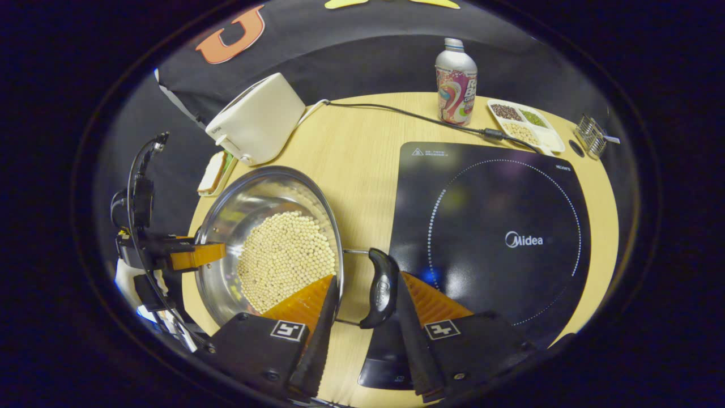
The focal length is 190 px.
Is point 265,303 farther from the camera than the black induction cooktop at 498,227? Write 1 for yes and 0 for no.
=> 1
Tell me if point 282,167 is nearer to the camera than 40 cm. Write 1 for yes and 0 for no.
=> 1
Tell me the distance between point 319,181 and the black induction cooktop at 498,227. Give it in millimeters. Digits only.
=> 270
